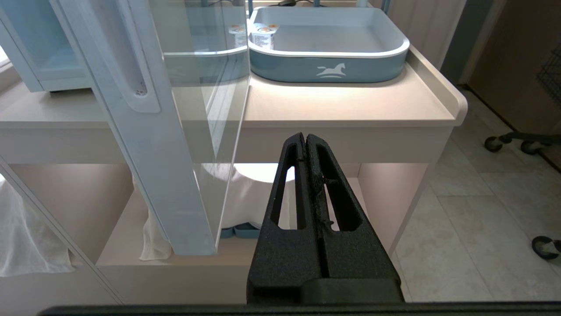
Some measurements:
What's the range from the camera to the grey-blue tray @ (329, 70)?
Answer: 54.8 cm.
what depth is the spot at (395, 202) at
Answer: 70.9 cm.
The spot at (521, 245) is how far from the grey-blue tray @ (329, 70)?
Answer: 139.3 cm.
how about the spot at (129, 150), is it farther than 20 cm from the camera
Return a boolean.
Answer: False
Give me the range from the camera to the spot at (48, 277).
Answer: 83.3 cm.
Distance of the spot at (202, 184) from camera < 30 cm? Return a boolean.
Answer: True
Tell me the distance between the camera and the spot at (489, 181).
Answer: 158.7 cm.
